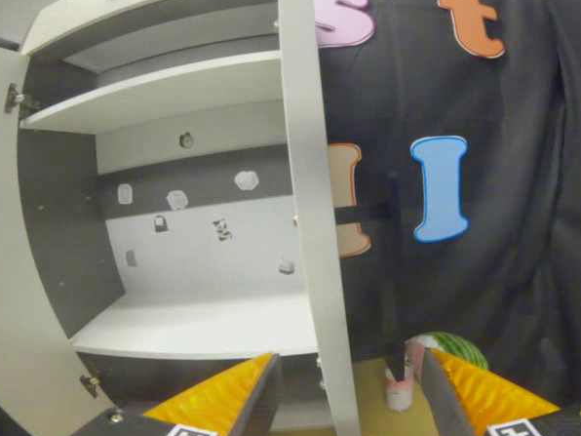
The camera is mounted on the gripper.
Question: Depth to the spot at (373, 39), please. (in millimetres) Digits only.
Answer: 652

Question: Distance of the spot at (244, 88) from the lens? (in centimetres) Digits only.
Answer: 49.2

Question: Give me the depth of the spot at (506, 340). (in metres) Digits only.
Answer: 0.867

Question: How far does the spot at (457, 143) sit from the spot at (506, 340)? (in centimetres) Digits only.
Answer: 84.9

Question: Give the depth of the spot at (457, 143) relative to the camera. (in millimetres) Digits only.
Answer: 687

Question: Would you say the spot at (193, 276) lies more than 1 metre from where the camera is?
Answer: no

